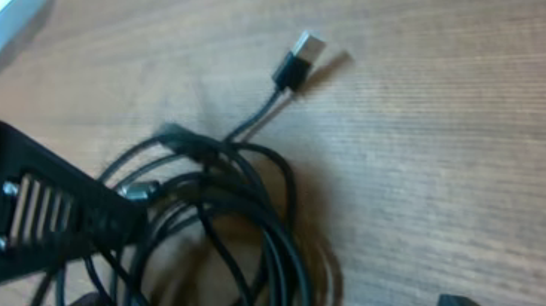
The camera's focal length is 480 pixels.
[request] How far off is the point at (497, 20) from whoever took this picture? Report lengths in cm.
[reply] Roughly 18.6 centimeters from the viewpoint.
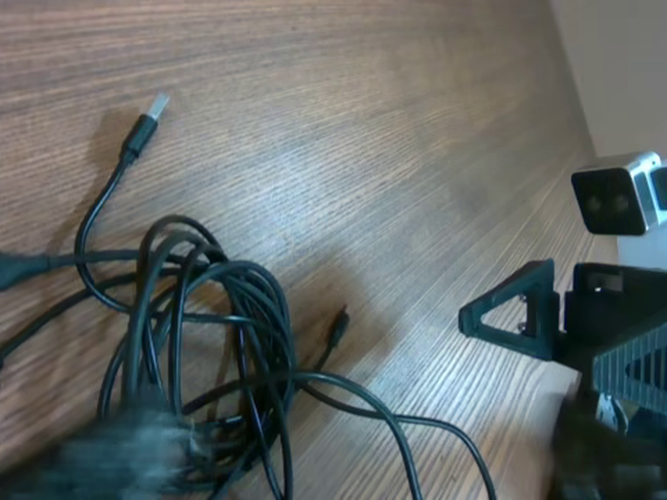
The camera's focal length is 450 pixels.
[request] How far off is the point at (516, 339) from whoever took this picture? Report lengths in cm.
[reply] Roughly 27.0 centimeters from the viewpoint.
